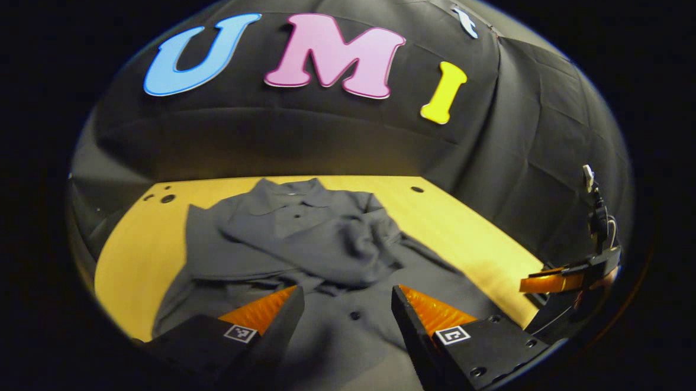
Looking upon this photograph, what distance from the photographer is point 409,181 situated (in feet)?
2.269

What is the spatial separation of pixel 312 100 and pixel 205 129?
304mm

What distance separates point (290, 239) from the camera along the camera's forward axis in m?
0.306

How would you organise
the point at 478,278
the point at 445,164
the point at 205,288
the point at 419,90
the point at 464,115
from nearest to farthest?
the point at 205,288, the point at 478,278, the point at 419,90, the point at 464,115, the point at 445,164

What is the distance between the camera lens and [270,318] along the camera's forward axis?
7.5 cm

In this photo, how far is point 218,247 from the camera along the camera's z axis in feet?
0.845

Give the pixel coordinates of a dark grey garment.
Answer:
(303, 248)

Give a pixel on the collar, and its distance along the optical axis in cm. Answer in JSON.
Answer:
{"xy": [291, 191], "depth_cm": 49.2}

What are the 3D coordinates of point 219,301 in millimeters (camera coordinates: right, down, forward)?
(-174, 157, 171)

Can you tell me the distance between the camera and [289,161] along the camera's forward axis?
544 mm

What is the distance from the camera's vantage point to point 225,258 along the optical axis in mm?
241

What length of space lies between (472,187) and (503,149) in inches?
9.46

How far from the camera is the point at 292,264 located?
25.5 cm

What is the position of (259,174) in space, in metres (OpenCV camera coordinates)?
(-0.274, -0.078, 0.541)

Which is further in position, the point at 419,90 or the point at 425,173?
the point at 425,173

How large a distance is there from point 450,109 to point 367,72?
13.82 inches

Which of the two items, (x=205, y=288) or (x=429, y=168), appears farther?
(x=429, y=168)

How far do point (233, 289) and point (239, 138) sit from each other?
1.400ft

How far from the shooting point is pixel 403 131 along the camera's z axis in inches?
22.75
